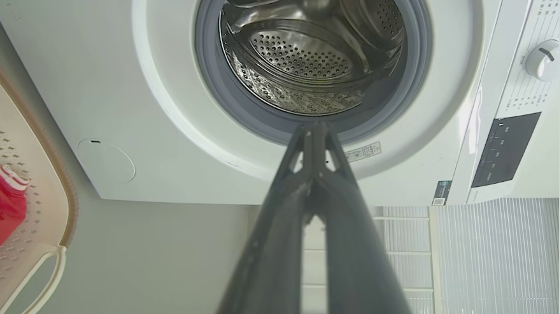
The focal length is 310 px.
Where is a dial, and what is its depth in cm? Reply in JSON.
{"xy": [546, 59], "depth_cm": 43.1}
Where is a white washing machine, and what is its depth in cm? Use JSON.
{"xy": [221, 18], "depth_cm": 45.6}
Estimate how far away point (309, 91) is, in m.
0.538
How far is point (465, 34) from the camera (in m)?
0.430
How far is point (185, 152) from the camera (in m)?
0.558
